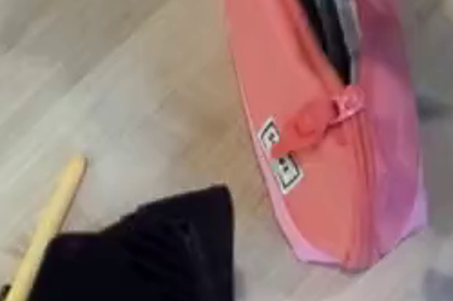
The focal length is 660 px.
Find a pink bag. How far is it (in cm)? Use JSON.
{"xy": [334, 129], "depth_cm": 29.3}
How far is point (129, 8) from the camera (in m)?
0.429
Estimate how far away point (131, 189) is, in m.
0.382
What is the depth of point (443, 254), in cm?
36.2
